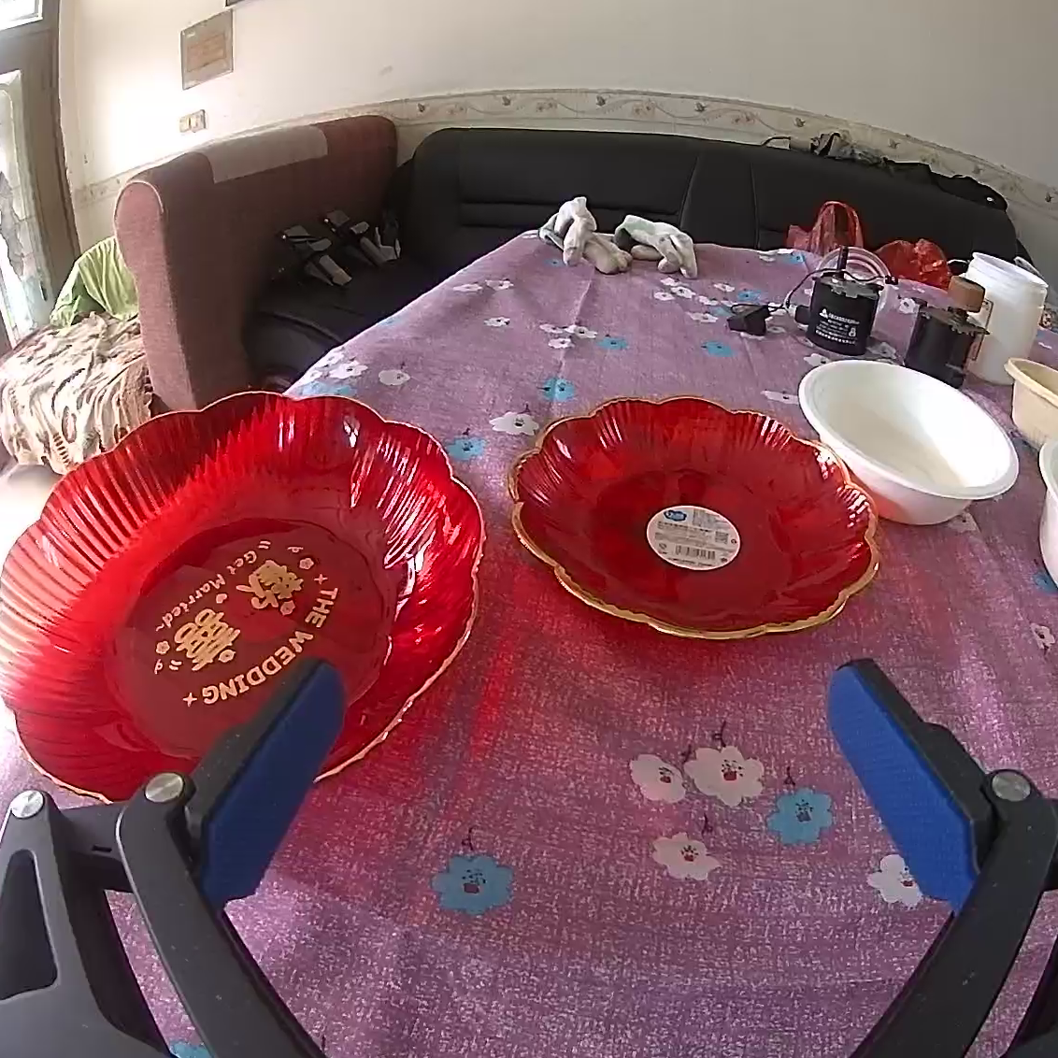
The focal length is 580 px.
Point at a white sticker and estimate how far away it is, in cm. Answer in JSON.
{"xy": [690, 536], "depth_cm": 26.4}
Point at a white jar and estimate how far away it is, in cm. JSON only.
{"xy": [1011, 287], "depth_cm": 38.2}
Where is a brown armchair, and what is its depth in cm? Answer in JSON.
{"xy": [202, 220], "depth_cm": 92.6}
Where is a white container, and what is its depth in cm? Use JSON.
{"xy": [913, 439], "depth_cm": 31.8}
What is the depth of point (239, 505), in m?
0.244
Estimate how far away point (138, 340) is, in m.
1.385
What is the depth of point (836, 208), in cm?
103.5
